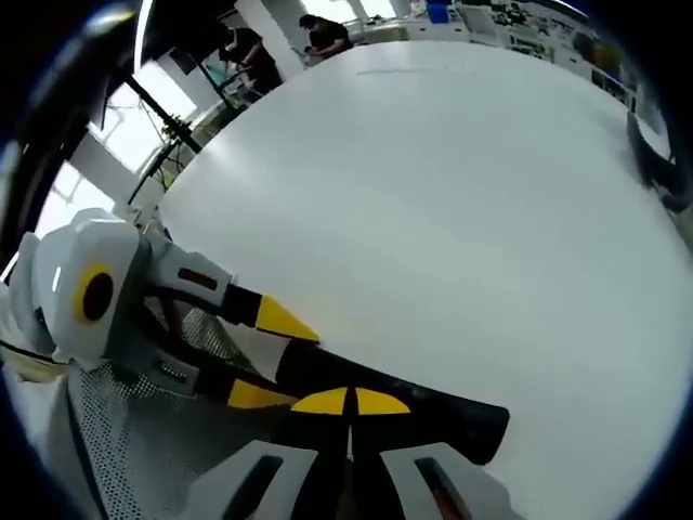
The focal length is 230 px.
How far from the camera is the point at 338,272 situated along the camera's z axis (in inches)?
6.91

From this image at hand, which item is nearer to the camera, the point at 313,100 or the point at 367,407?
the point at 367,407

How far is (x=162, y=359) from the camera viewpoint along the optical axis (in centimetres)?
9.8

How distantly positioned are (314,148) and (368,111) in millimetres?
109

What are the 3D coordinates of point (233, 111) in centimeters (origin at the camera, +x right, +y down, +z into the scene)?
(-110.5, -161.6, 153.5)

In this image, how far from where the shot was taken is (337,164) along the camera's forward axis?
23.5cm

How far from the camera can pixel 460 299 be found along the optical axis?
0.444 ft

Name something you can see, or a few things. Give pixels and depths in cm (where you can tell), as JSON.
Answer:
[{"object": "remote", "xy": [401, 395]}, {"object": "open table", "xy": [455, 195], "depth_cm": 16.7}]

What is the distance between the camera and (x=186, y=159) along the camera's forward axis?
4.698 feet

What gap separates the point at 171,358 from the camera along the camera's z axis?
10.1 cm

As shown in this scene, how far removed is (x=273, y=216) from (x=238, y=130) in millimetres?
478

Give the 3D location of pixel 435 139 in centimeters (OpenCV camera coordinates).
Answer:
(9.6, -15.4, 20.3)

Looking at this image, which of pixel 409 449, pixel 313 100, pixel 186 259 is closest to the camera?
pixel 409 449

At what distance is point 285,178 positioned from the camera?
26.1cm

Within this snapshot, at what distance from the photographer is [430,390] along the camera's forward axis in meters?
0.10

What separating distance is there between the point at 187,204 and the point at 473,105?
548 mm

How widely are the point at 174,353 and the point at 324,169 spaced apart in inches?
9.10

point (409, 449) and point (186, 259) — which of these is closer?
point (409, 449)
